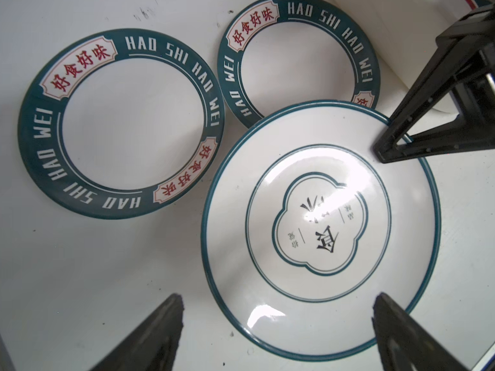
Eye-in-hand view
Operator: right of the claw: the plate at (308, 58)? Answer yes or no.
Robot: Yes
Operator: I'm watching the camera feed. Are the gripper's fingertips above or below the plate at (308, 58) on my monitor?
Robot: Below
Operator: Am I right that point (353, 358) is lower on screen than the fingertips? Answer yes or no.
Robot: Yes
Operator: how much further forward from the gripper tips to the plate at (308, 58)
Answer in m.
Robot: About 0.230 m
